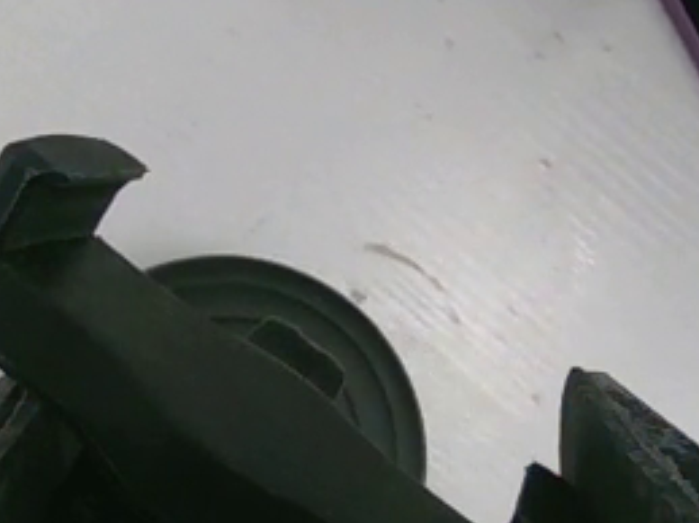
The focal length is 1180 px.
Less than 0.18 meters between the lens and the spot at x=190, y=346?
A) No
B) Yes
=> B
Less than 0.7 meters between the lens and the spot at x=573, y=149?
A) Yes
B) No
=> A
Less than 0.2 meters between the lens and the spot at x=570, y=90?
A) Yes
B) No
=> B
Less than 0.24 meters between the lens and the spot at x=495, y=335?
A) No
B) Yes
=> A
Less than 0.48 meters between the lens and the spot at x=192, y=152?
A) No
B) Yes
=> B
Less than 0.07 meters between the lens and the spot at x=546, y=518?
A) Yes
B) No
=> B
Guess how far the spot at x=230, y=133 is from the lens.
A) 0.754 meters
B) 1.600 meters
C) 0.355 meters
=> C
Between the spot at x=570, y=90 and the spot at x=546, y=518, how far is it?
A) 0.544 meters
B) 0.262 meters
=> B
